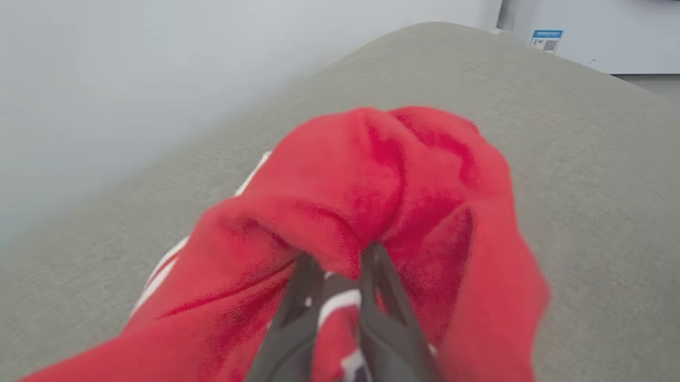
Question: So how far away from us is the surface at 273,17 in this picture? Reply in plain English.
Answer: About 59.3 cm from the camera.

Question: Guess how far the surface at 45,121 is from the lens. Reply in plain English.
Answer: Somewhere near 45.9 cm.

Question: Depth of the surface at 604,203 from the viewer? Reply in plain English.
Answer: It's roughly 36.1 cm from the lens.

Question: In this picture, how far from the camera is the surface at 171,5? Reply in plain English.
Answer: Its depth is about 49.5 cm.

